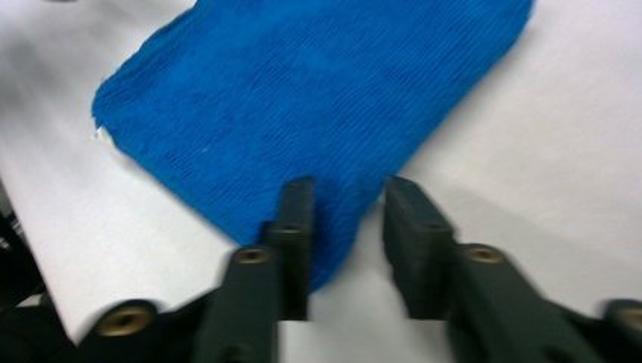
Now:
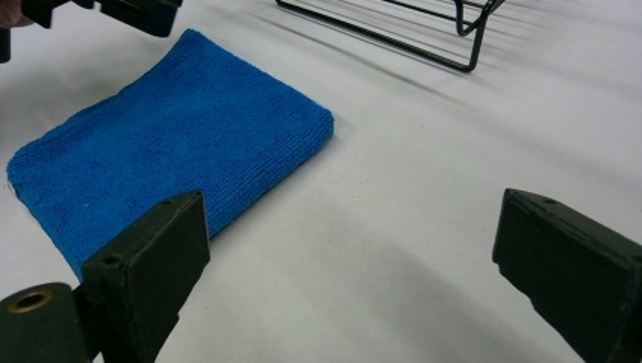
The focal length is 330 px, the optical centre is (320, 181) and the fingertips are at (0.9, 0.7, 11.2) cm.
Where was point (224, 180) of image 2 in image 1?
[408, 95]
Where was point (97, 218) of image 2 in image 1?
[227, 164]
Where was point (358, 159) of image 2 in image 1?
[574, 53]
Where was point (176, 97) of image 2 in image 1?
[278, 0]
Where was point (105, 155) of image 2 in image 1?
[208, 83]
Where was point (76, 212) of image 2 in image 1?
[196, 159]
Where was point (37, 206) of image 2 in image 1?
[144, 156]
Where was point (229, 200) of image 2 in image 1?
[421, 123]
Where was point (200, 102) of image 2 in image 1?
[317, 1]
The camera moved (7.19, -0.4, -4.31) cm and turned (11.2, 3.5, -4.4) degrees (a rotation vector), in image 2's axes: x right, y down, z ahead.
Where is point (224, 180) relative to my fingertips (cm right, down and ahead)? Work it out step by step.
Same point in image 1: (408, 95)
Lens distortion: small
Without the rotation = (408, 95) rotated by (-11.2, -3.5, 4.4) degrees = (388, 168)
Shift in x = 388 - 224 = 164 px
Pixels from centre = 388 - 320 = 68 px
Depth = (focal length × move right - pixels from centre × move ahead) / shift = (330 × 7.19 - 68 × (-4.31)) / 164 = (2372.7 - (-293.08)) / 164 = 2665.78 / 164 = 16.3 cm
Right of the camera = (x - centre x) × depth / focal length = (224 - 320) × 16.3 / 330 = -4.7 cm
Down from the camera = (y - centre y) × depth / focal length = (180 - 181) × 16.3 / 330 = 0.0 cm
Offset = (right, down, depth) - fingertips = (-4.7, 0.0, 16.3) - (0.9, 0.7, 11.2) = (-5.6, -0.7, 5.1) cm
Is that point where the fingertips would close? no
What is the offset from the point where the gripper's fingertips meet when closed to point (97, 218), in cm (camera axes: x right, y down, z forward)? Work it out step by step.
Same point in image 1: (227, 164)
Lens distortion: small
Without the rotation = (227, 164) rotated by (-11.2, -3.5, 4.4) degrees = (203, 221)
Shift in x = 203 - 97 = 106 px
Pixels from centre = 203 - 320 = -117 px
Depth = (focal length × move right - pixels from centre × move ahead) / shift = (330 × 7.19 - (-117) × (-4.31)) / 106 = (2372.7 - 504.27) / 106 = 1868.43 / 106 = 17.6 cm
Right of the camera = (x - centre x) × depth / focal length = (97 - 320) × 17.6 / 330 = -11.9 cm
Down from the camera = (y - centre y) × depth / focal length = (218 - 181) × 17.6 / 330 = 2.0 cm
Offset = (right, down, depth) - fingertips = (-11.9, 2.0, 17.6) - (0.9, 0.7, 11.2) = (-12.8, 1.3, 6.4) cm
Is that point where the fingertips would close? no
